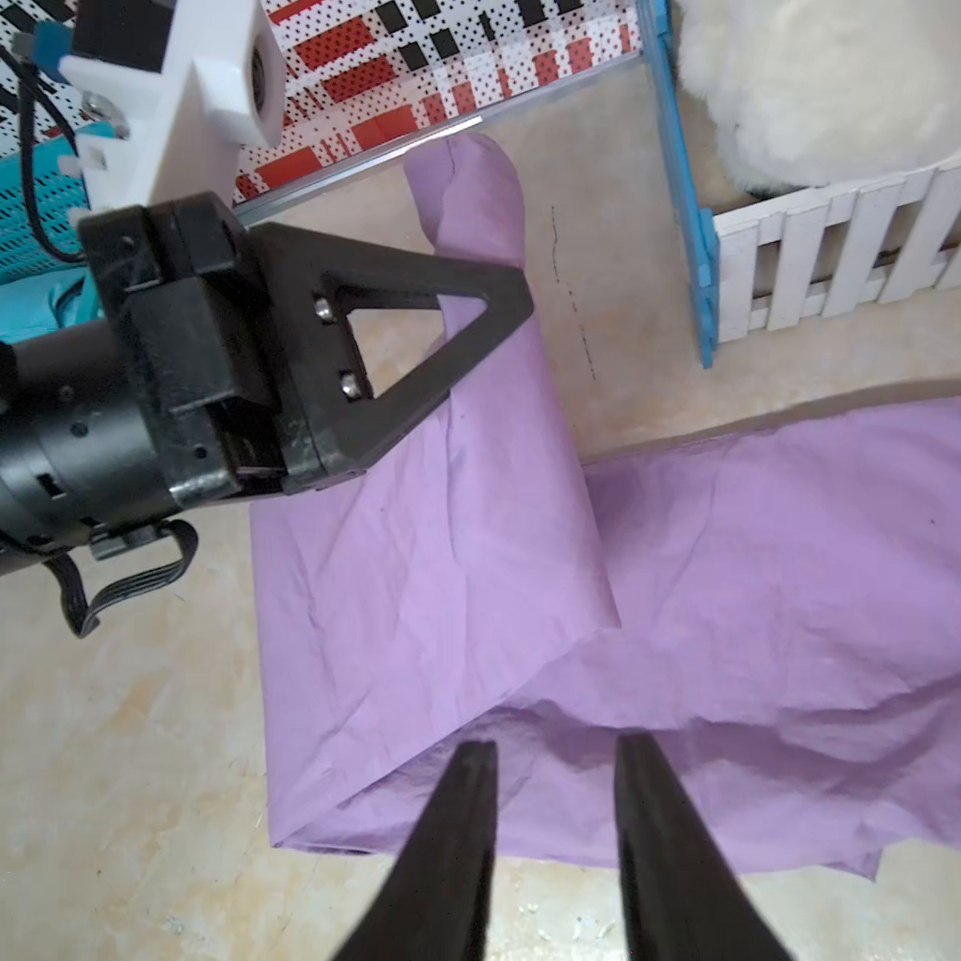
Along the gripper's pointing direction, the long pants @ (857, 583) lies ahead of the fingertips by 18.1 centimeters.
The side-to-side move that centers the gripper on the long pants @ (857, 583) is 17.1 centimeters right.
